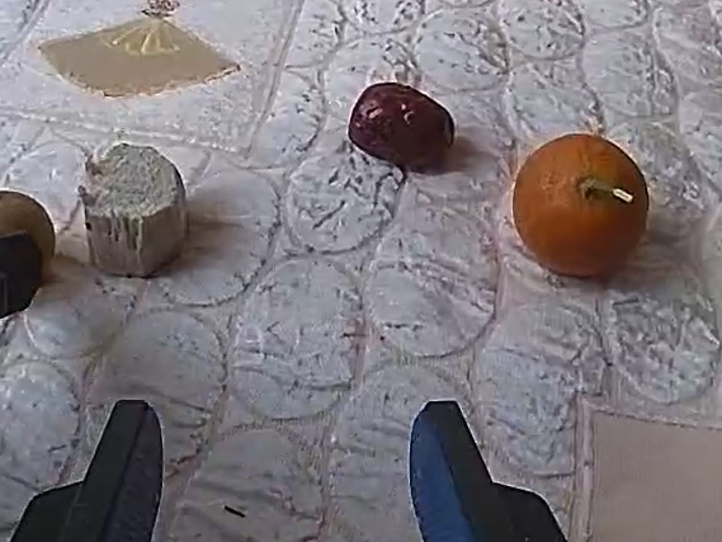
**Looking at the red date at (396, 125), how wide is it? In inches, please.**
1.1 in

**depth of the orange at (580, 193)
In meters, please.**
0.162 m

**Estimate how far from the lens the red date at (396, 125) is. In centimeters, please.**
20.2 cm

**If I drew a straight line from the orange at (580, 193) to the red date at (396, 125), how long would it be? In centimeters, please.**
5.6 cm

